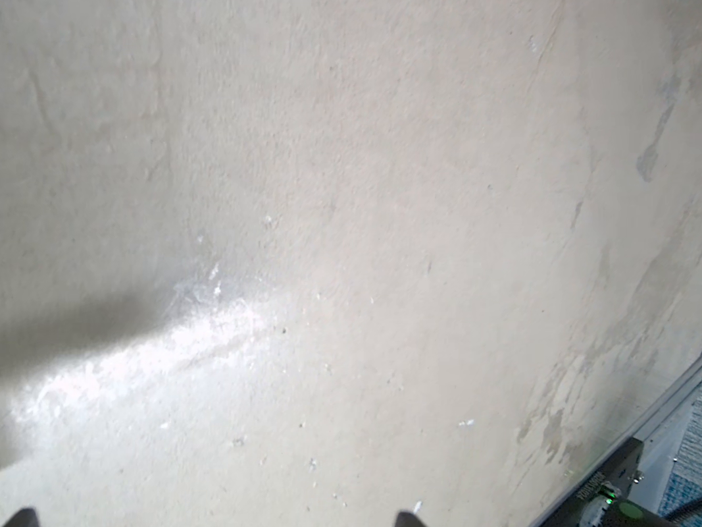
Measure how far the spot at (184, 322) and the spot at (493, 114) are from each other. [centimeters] 14.1 cm
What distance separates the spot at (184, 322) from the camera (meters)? 0.113 m
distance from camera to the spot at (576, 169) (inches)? 10.0 in
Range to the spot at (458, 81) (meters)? 0.171 m
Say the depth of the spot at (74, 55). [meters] 0.081 m
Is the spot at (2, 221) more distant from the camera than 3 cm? Yes
